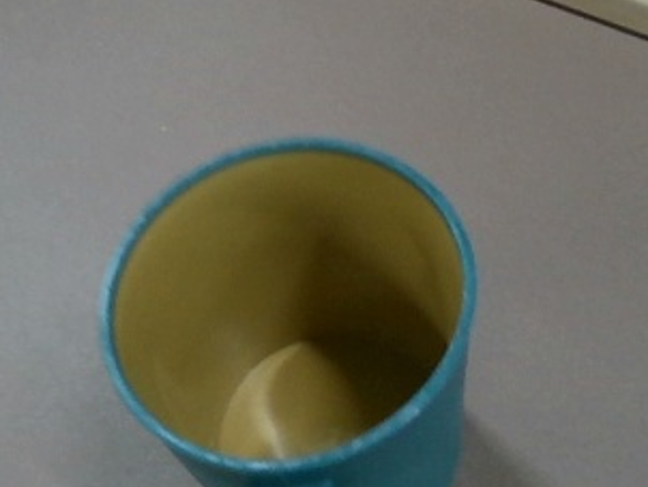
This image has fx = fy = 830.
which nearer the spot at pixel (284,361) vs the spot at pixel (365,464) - the spot at pixel (365,464)
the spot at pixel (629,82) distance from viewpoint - 0.33 meters
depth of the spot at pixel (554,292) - 0.28 meters
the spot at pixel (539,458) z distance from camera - 0.25 meters
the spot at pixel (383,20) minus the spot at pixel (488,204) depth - 0.06 meters
